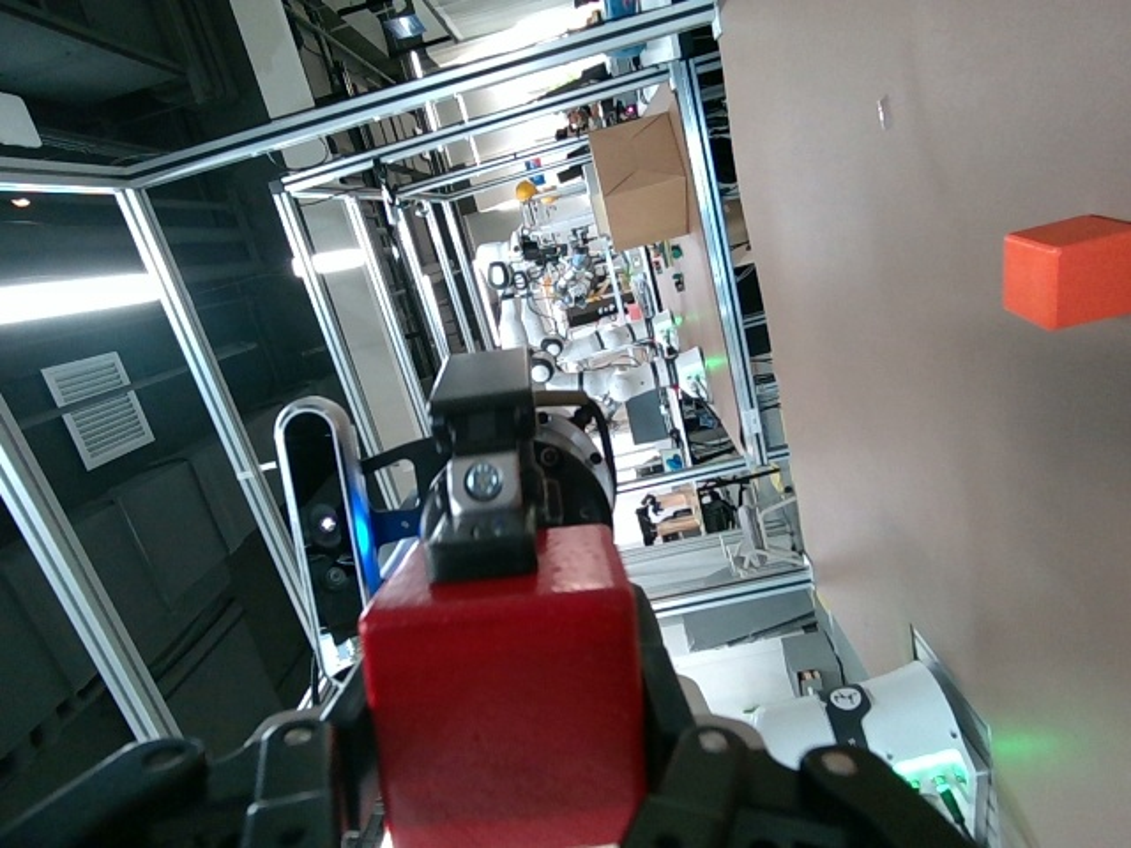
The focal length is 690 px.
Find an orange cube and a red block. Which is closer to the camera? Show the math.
Orange cube: at (1066, 271), depth: about 37.4 cm
Red block: at (504, 707), depth: about 11.8 cm
Comparison: 11.8 < 37.4
Answer: red block
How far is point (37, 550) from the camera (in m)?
0.95
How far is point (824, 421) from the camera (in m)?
1.12
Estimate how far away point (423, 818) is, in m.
0.12
